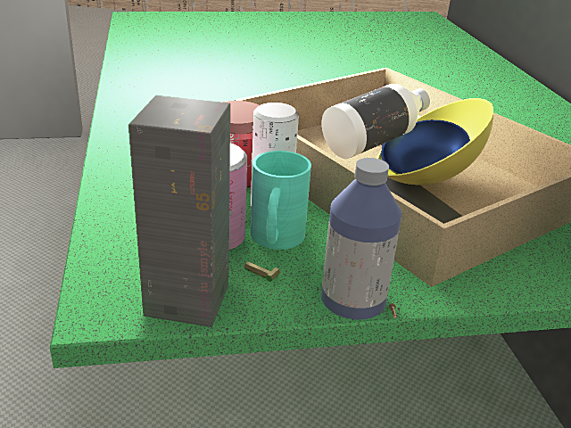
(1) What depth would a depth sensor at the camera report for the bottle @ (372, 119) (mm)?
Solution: 798
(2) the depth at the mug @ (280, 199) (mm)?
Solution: 702
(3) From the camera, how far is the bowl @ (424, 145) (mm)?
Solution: 884
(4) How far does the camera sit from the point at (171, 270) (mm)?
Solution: 588
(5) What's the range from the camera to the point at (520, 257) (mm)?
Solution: 752
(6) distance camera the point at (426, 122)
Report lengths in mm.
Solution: 883
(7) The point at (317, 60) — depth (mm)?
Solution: 1333
